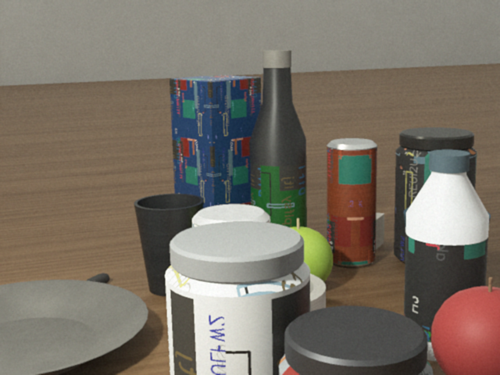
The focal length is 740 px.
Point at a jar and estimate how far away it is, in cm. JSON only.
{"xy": [233, 297], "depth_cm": 38.7}
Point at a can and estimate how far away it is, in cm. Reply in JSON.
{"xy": [351, 201], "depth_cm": 77.2}
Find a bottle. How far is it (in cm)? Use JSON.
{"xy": [279, 147], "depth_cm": 75.5}
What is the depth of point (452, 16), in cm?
410.1
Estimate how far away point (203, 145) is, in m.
0.78
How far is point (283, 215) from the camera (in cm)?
77.1
